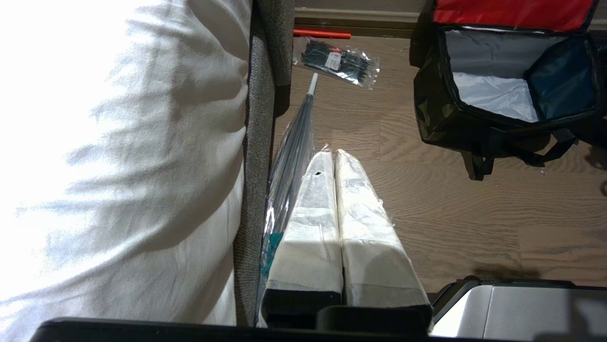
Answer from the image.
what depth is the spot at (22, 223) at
15.0cm

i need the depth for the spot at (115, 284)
17.8cm

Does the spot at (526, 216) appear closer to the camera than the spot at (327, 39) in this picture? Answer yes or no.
yes

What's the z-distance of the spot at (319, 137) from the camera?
78.0cm

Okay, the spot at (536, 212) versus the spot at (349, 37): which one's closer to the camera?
the spot at (536, 212)

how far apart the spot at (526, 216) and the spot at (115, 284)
83.0cm

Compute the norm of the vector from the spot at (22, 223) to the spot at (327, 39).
84.2cm

